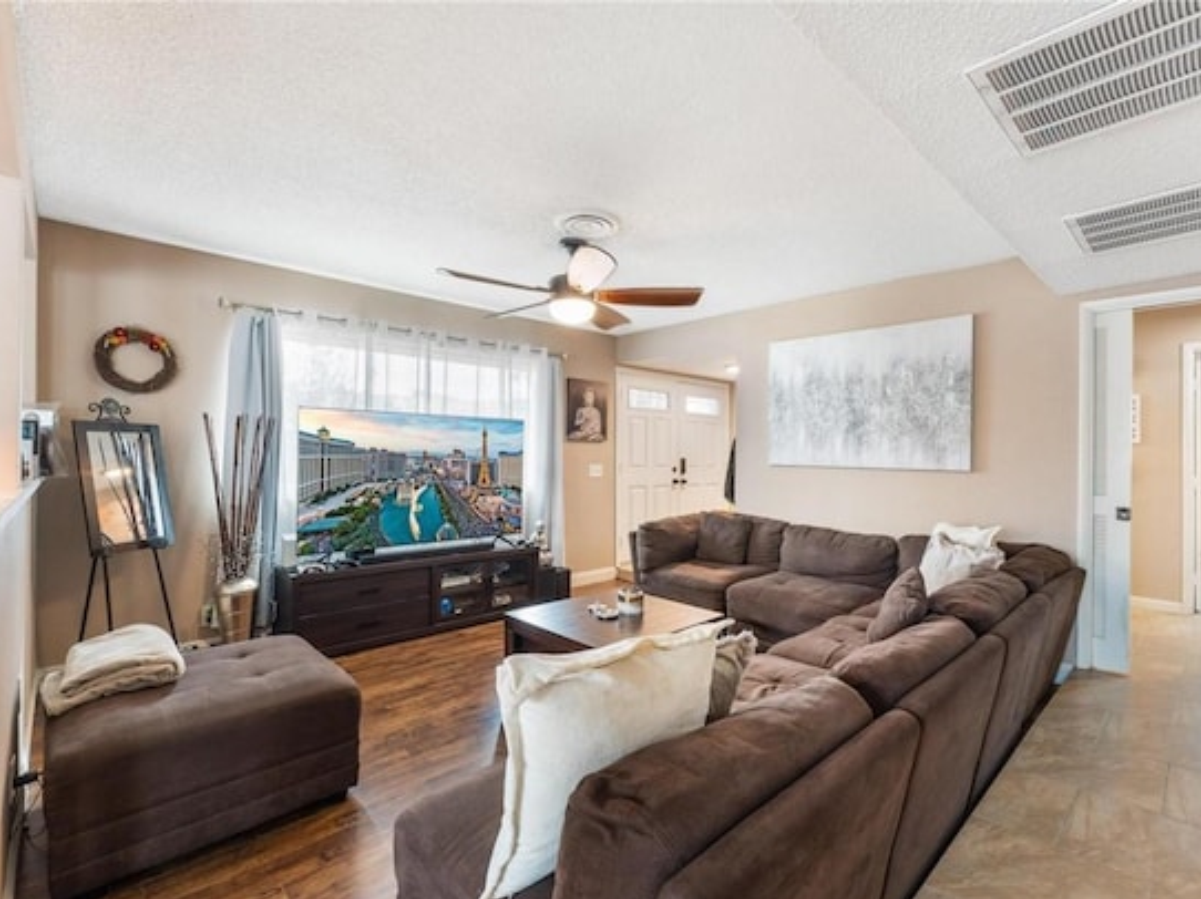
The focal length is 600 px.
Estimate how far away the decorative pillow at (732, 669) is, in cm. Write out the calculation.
Edges: (742, 629), (716, 720)
Real size: about 23.0 cm
Apparent size = sqrt((742 - 716)^2 + (720 - 629)^2) = 95 px
Depth = focal length * real size / apparent size = 600 * 23.0 / 95 = 145.3 cm
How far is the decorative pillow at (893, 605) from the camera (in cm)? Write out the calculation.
Edges: (921, 574), (866, 643)
Real size: about 31.6 cm
Apparent size = sqrt((921 - 866)^2 + (643 - 574)^2) = 88 px
Depth = focal length * real size / apparent size = 600 * 31.6 / 88 = 215.5 cm
